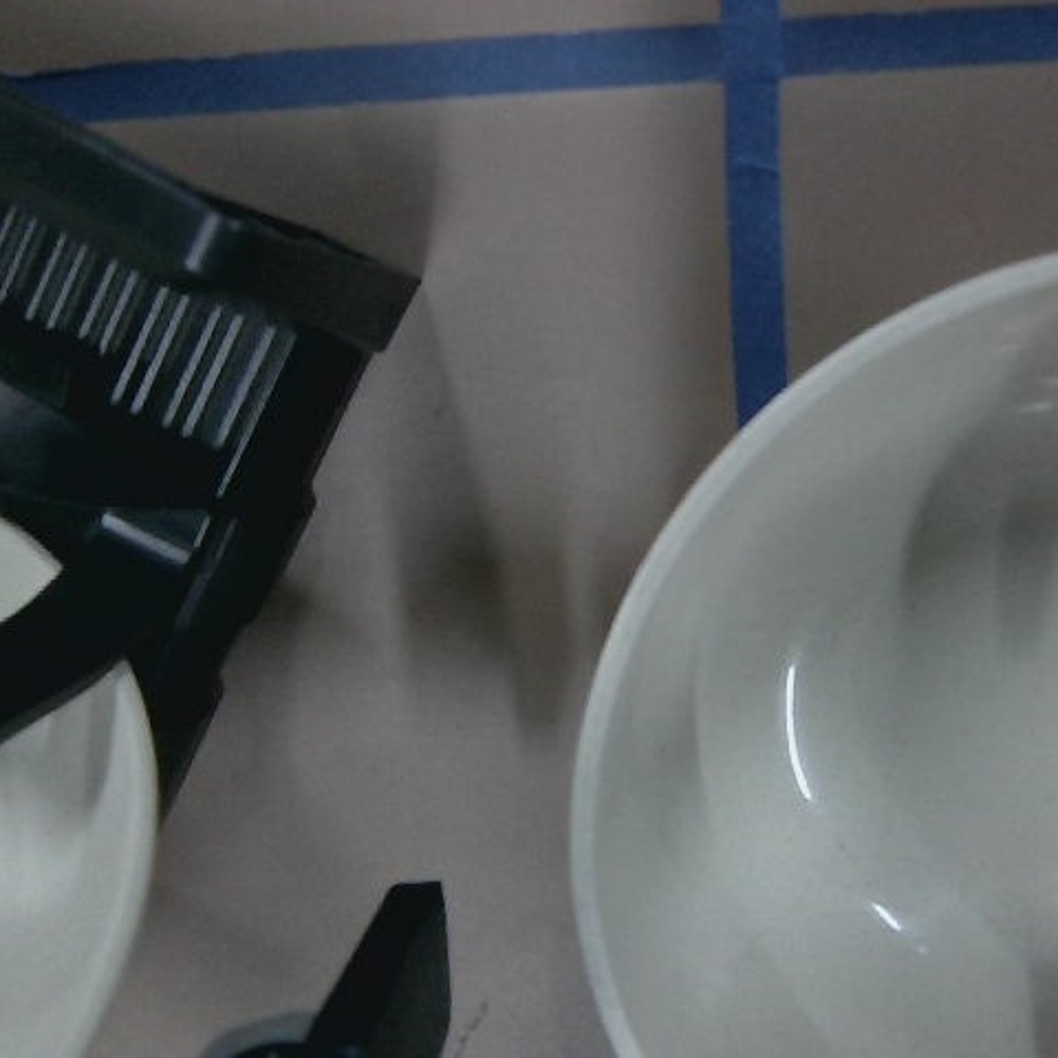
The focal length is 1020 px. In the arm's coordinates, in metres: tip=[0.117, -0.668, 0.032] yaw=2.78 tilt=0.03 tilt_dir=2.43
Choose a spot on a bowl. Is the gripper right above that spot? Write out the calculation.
Bowl: at (1003, 618)
Going straight down, the gripper lands at: (739, 833)
Offset right in the picture ≈ 0.053 m
Offset up in the picture ≈ 0.035 m
Picture right, in the arm's axes = (cos(yaw), sin(yaw)) = (cos(2.78), sin(2.78)) = (-0.935, 0.354)
Picture up, in the arm's axes = (-sin(yaw), cos(yaw)) = (-0.354, -0.935)
Move = offset right · picture right + offset up · picture up = 0.053 · (-0.935, 0.354) + 0.035 · (-0.354, -0.935) = (-0.062, -0.014) m
Goal = tip + move = (0.117, -0.668) + (-0.062, -0.014) = (0.055, -0.682) m
Distance to move = √((-0.062)² + (-0.014)²) = 0.064 m
Lined up (within 0.02 m)? 0.064 ≥ 0.02, so no
